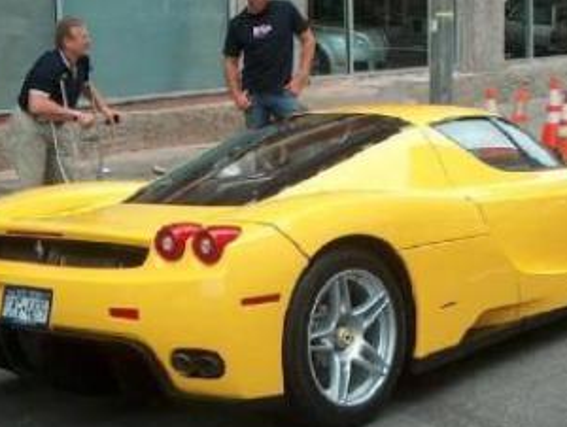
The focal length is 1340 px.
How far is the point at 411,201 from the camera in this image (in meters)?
5.50

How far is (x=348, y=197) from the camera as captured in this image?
5.31 meters

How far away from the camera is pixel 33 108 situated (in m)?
8.29

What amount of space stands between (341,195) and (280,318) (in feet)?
2.35

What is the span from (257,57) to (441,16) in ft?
6.80

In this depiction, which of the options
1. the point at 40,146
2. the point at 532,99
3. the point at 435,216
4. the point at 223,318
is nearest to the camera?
the point at 223,318

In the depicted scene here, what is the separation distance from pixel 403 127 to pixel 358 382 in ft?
4.39

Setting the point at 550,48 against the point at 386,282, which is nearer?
the point at 386,282

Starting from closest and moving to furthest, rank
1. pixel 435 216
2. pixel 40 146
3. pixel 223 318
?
pixel 223 318 → pixel 435 216 → pixel 40 146

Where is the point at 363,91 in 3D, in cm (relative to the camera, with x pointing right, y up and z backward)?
(95, 144, -1581)

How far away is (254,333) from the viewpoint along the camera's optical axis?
475 centimetres

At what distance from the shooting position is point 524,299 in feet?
19.7

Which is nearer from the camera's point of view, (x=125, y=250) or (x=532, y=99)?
(x=125, y=250)

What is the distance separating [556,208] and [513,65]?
40.5 ft

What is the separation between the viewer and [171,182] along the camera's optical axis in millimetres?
6035

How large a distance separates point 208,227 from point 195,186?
101cm

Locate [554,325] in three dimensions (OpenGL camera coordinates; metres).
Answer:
(1.40, -0.58, -6.85)

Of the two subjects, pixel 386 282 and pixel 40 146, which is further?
pixel 40 146

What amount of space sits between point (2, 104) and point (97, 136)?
12.0ft

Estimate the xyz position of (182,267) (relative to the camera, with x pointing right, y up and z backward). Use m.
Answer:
(-0.36, -0.19, -4.79)

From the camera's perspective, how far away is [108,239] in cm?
501

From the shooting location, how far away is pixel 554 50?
19.5 m

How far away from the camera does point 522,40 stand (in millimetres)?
18699
